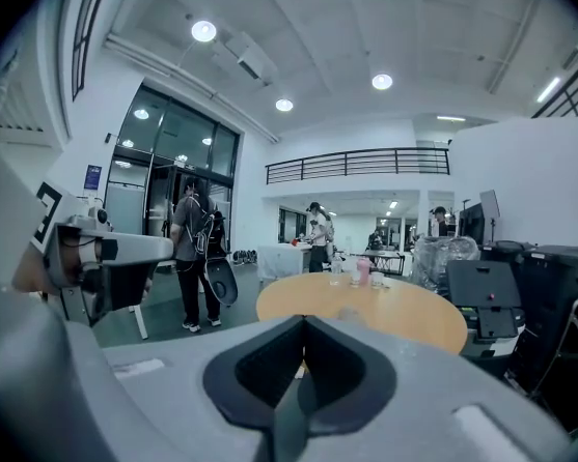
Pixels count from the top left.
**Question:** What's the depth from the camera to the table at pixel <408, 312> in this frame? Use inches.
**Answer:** 20.5 inches

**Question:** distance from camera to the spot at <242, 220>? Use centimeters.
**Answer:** 517.2 centimeters

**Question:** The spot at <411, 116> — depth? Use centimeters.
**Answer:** 360.2 centimeters

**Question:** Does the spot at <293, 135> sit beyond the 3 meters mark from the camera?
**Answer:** Yep

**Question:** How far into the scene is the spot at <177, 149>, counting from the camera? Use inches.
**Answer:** 139.4 inches

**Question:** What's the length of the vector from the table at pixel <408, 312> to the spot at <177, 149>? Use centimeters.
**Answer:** 527.9 centimeters

